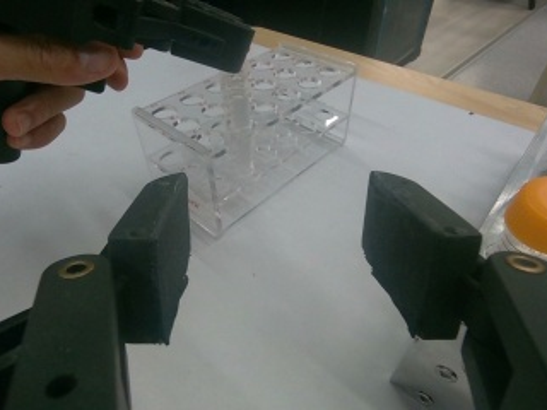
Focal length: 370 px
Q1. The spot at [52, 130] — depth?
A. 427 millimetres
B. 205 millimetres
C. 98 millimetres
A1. B.

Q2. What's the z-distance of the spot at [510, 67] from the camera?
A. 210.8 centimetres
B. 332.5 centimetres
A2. A.

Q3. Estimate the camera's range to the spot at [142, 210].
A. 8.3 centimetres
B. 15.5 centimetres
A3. A.

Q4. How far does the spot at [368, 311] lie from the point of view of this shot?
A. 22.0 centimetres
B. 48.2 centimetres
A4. A.

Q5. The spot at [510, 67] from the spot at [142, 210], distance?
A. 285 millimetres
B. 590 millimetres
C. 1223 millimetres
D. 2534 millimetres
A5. D.

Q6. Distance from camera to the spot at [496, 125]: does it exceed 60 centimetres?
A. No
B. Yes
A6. A.

